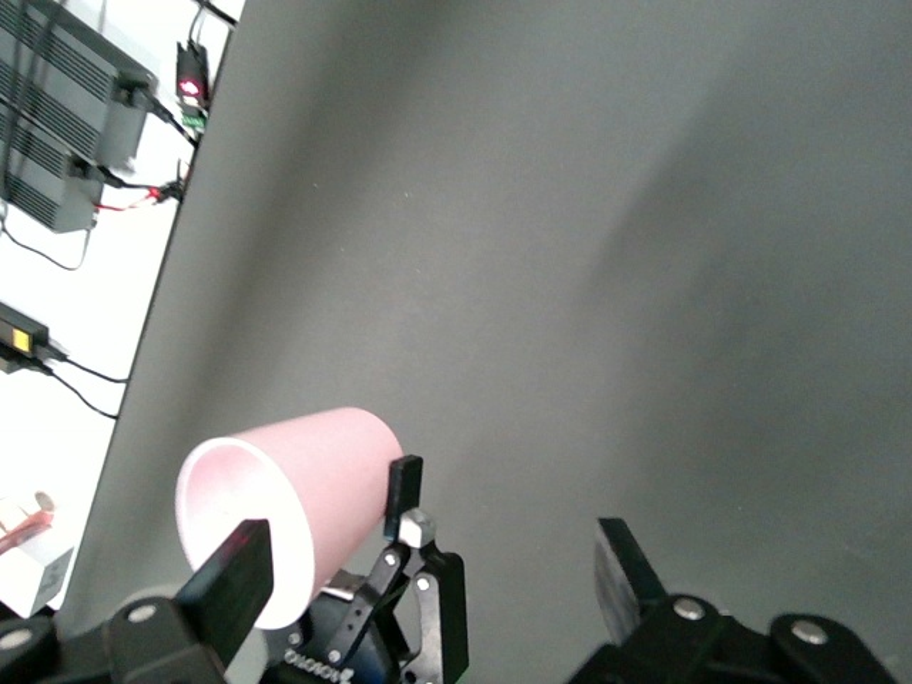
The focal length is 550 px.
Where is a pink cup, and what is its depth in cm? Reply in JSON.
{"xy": [311, 473], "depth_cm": 20.1}
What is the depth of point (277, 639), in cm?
24.1
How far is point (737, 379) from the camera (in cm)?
55.0
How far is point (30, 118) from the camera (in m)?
0.626
